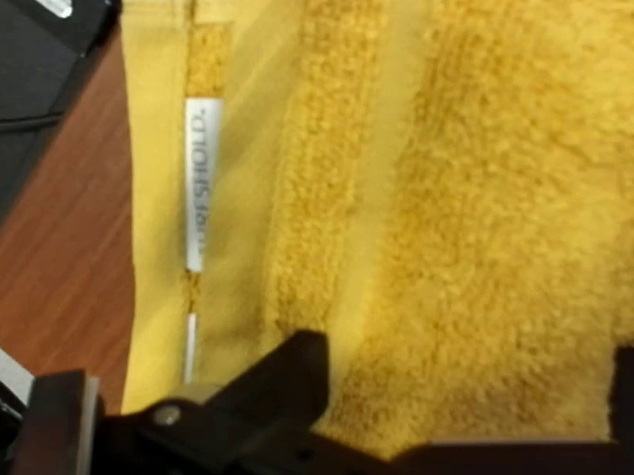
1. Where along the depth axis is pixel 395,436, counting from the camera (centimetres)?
Maybe 14.4 centimetres.
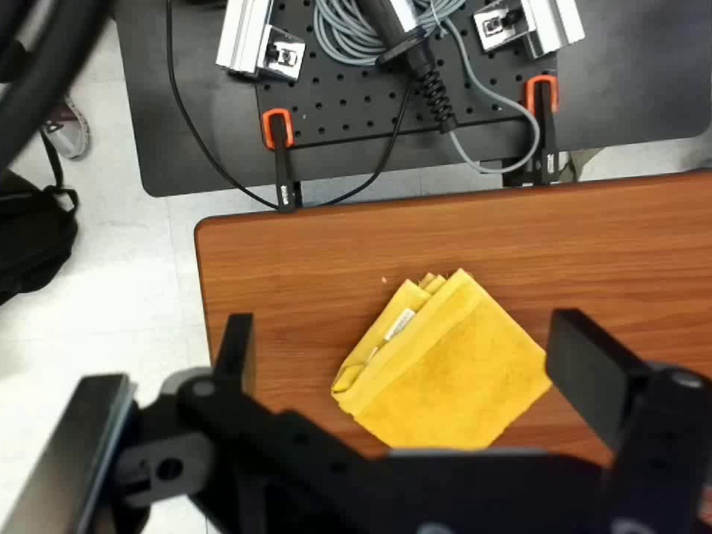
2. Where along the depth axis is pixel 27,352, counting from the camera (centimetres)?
Maybe 136.2 centimetres.
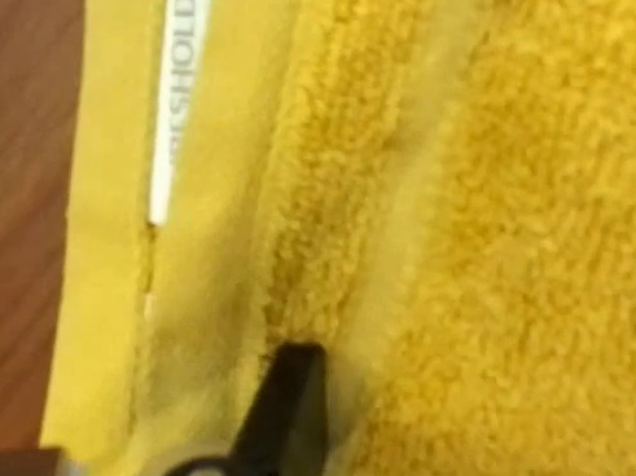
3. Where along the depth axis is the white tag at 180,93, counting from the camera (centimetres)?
Maybe 17.1 centimetres.
